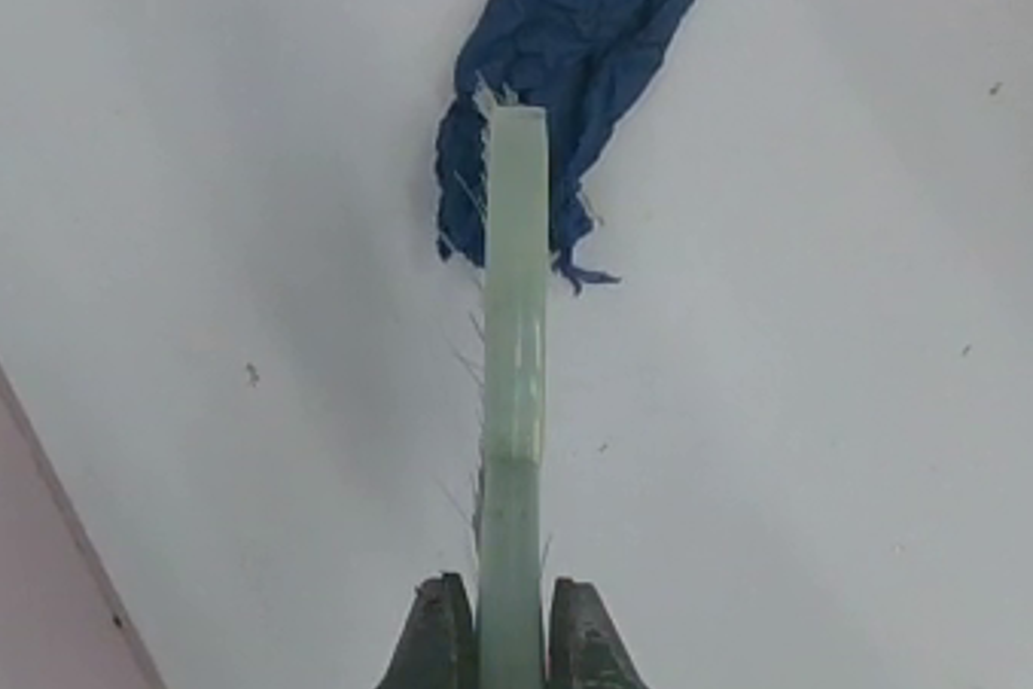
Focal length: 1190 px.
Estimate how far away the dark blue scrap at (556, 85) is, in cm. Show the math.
True span ~ 5.8 cm
Edge pixels: (458, 59), (631, 106)
Apparent span = sqrt((631 - 458)**2 + (106 - 59)**2) = 179 px
Distance from the camera = focal length * true span / apparent span = 1190 * 5.8 / 179 = 38.6 cm
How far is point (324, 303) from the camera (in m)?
0.42
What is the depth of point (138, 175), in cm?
43.7
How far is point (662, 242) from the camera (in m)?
0.37
